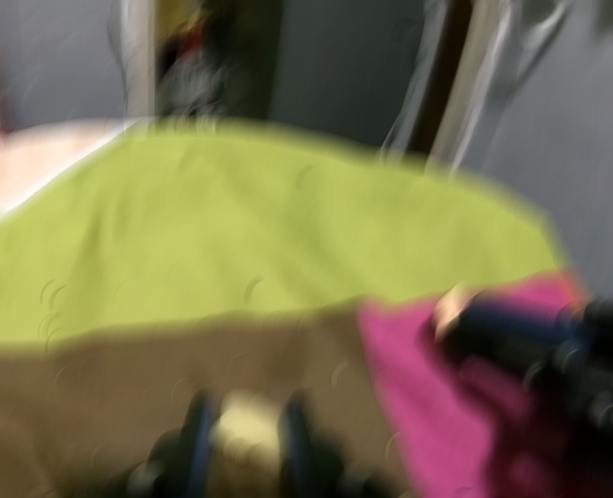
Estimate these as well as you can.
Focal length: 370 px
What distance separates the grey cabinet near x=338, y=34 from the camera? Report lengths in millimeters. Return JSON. {"answer_mm": 928}
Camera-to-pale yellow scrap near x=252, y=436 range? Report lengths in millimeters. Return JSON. {"answer_mm": 102}
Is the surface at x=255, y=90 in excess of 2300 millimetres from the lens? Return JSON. {"answer": false}
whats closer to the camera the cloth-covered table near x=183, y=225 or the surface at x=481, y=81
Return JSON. {"answer": "cloth-covered table near x=183, y=225"}
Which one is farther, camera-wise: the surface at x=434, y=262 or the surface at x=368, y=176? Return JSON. {"answer": "surface at x=368, y=176"}
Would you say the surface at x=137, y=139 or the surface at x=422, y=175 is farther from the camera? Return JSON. {"answer": "surface at x=422, y=175"}
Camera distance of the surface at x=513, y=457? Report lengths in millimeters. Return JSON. {"answer_mm": 114}
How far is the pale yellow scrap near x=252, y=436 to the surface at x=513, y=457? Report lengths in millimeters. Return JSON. {"answer_mm": 108}
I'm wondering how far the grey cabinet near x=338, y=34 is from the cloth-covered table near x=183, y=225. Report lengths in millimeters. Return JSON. {"answer_mm": 982}
